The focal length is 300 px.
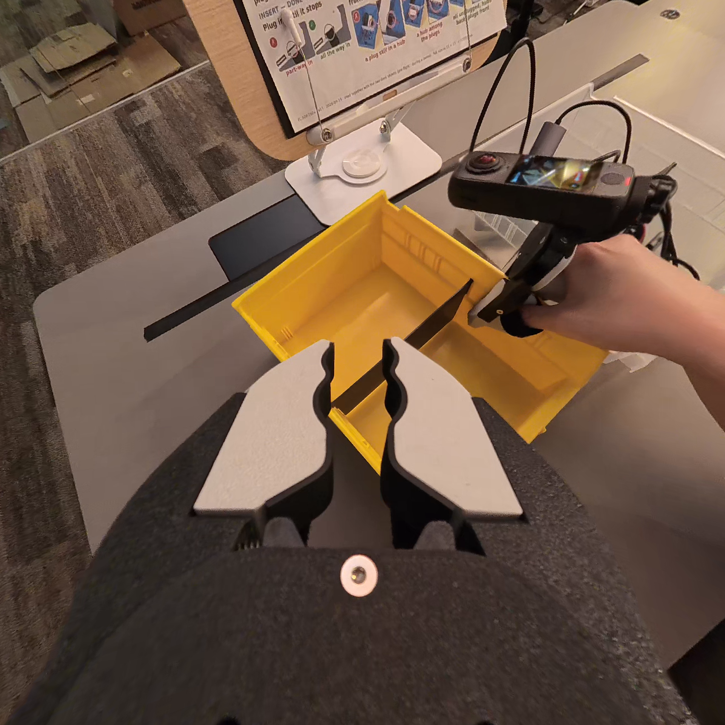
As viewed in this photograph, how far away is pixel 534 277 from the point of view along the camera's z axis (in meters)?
0.233

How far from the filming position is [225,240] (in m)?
0.472

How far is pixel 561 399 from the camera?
0.928 feet

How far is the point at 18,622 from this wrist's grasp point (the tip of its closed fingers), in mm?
1576

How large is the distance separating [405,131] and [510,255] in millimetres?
300

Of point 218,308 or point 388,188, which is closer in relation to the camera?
point 218,308

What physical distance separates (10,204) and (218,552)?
267.5 centimetres

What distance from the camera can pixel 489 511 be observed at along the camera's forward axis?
0.063 metres

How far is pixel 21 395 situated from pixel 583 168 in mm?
1872

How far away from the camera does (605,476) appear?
0.314 m

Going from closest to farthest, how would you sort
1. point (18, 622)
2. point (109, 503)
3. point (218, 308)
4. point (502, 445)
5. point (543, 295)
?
point (502, 445)
point (543, 295)
point (109, 503)
point (218, 308)
point (18, 622)

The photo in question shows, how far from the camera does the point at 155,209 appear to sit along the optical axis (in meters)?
1.551

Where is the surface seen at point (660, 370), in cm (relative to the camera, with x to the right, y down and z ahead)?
(34.0, 0.9, 34.7)

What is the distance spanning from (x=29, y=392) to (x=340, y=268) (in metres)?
1.607

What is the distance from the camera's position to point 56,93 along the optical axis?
2.025 metres

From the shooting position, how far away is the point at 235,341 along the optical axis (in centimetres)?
40.7

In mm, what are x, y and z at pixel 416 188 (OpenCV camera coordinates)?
(85, -276, 482)

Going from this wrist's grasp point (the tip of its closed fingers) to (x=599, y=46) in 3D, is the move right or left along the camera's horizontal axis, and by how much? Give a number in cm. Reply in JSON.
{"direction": "right", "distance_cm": 44.0}

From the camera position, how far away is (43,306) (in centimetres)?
45.5

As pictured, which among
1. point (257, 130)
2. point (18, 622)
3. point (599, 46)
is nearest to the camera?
point (257, 130)

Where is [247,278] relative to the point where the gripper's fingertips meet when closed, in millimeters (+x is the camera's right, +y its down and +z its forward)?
(-167, -113, 299)

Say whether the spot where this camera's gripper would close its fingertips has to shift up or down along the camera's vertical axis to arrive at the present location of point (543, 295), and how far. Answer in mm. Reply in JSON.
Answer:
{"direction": "up", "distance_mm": 50}

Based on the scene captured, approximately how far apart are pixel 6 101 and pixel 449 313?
351.4 cm

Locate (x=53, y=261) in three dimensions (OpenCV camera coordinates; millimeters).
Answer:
(-1513, -495, 1491)

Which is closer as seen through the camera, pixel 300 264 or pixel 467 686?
pixel 467 686

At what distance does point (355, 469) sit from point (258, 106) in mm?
387

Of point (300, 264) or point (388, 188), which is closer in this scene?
point (300, 264)
